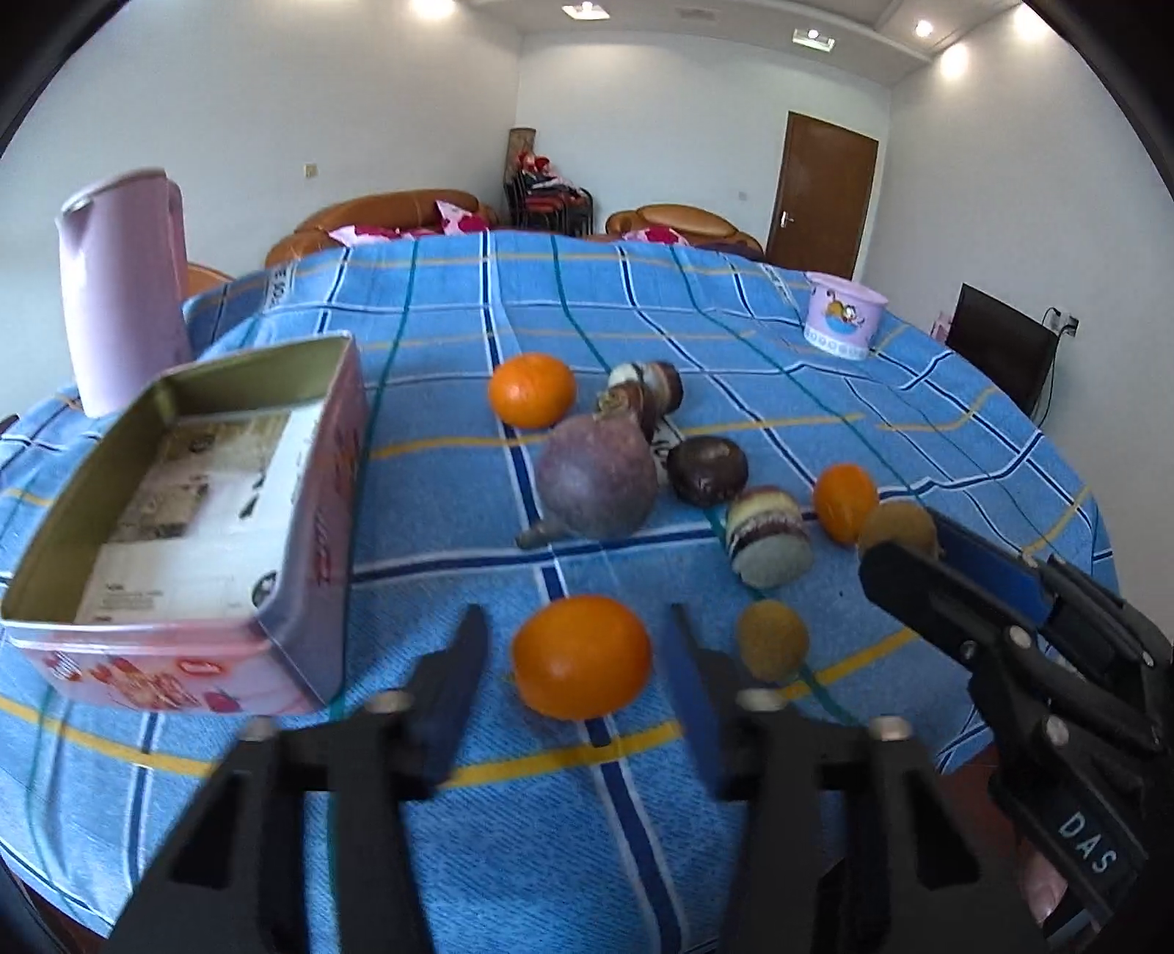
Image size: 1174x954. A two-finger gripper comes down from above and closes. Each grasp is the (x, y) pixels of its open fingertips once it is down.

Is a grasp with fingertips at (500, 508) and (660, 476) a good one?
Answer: Yes

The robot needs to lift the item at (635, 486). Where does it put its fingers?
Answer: [[492, 495], [682, 492]]

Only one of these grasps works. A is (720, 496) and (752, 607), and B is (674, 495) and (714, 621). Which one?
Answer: A

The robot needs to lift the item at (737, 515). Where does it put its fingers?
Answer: [[696, 514], [829, 584]]

